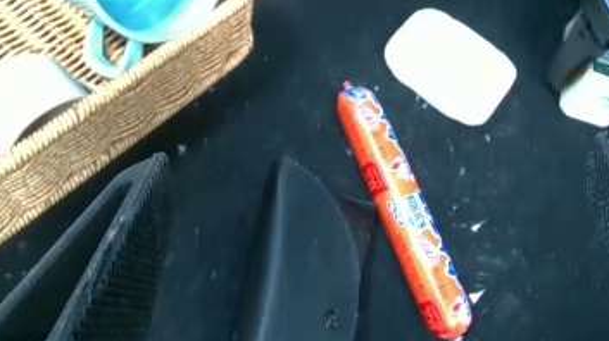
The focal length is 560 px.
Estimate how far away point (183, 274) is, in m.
0.314
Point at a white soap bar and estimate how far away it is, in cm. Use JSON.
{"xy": [451, 66], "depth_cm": 39.4}
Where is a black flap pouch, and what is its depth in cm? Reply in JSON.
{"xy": [294, 324], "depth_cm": 28.0}
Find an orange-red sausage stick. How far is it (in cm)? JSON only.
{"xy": [401, 212], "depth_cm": 32.7}
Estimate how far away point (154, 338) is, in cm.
29.9
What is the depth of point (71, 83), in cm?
28.6
